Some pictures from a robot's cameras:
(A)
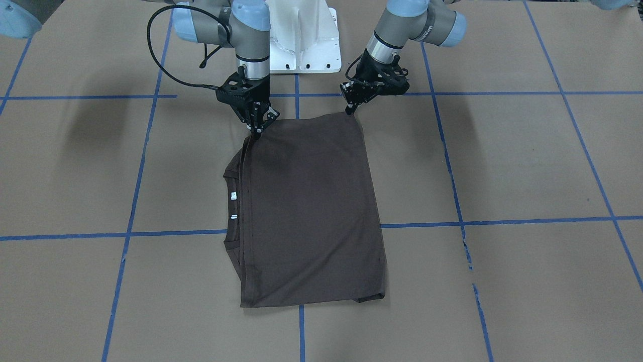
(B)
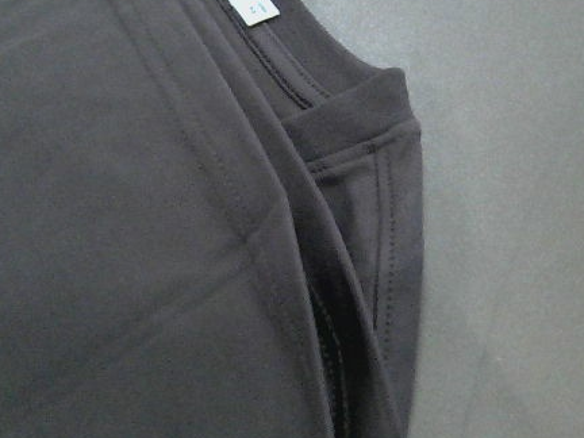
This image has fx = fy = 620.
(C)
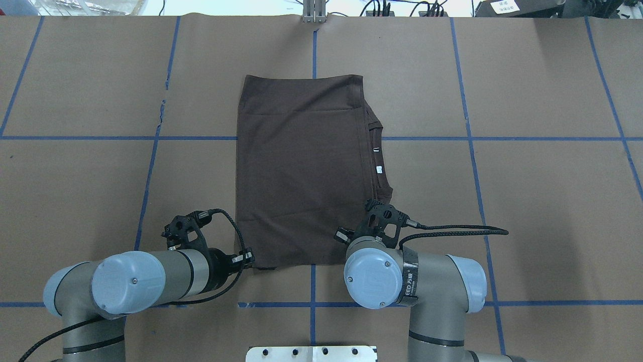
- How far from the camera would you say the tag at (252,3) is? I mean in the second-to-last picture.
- 218 mm
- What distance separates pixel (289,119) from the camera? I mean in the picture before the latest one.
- 199 mm
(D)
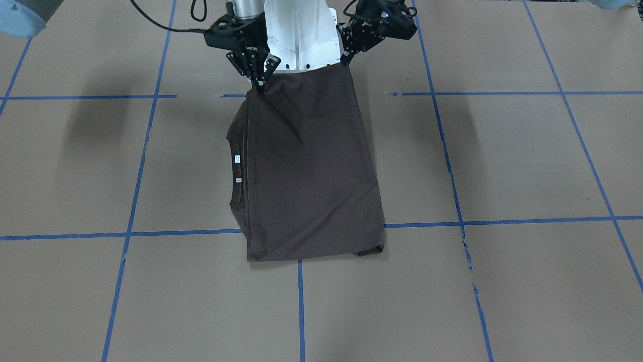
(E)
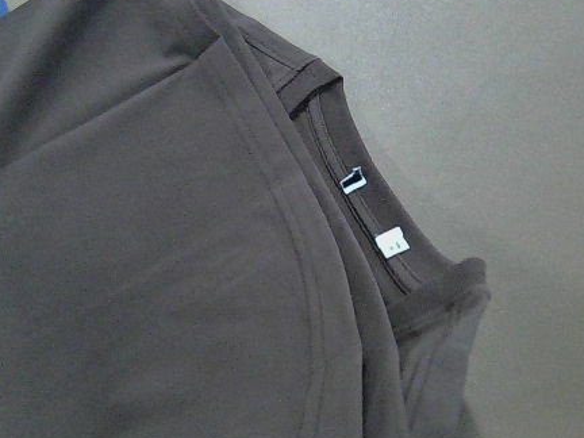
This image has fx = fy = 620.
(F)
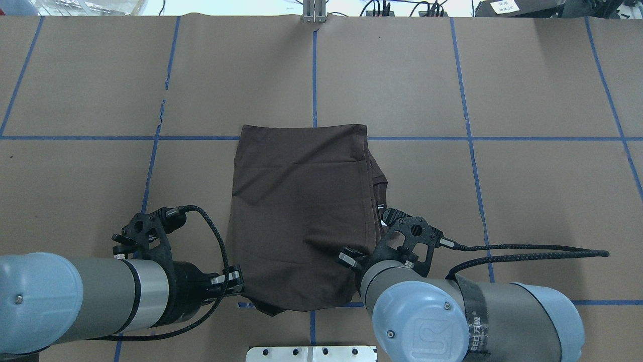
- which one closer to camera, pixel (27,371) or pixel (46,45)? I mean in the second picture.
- pixel (27,371)
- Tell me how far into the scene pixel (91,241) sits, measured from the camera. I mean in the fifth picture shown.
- 355 mm
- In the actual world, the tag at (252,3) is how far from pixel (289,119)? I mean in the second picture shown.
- 49 mm
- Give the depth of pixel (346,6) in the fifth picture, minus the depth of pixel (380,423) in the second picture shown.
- 215 mm
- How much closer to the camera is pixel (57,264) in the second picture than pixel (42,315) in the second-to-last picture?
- 156 mm
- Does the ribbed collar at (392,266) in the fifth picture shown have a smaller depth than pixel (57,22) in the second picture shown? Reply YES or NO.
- NO
